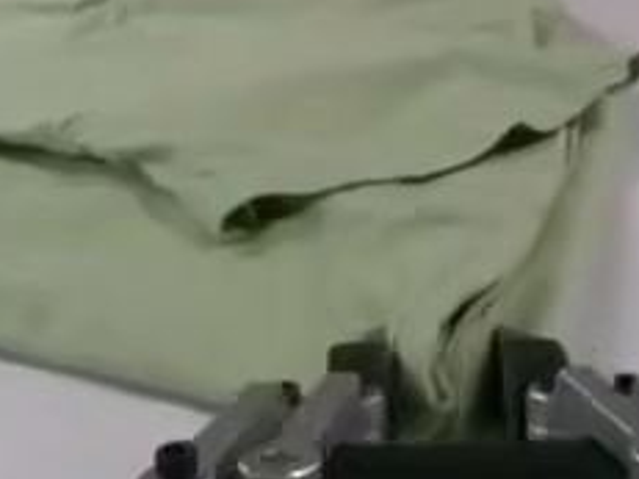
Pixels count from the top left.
Prompt: Please identify which of pixel (529, 233) and pixel (100, 95) is nearest the camera.
Response: pixel (529, 233)

Prompt: I'd like to know which is nearer the camera: pixel (78, 441) or pixel (491, 128).
Response: pixel (78, 441)

Prompt: Could you work out the distance between pixel (78, 441) and pixel (206, 278)? Measure in centimeters.
Response: 6

Prompt: what is distance between pixel (100, 95) and pixel (136, 231)
Measure in centimeters.
Response: 11

Prompt: Find the distance between pixel (206, 278) and the camera. Measure in centimeters.
Response: 30

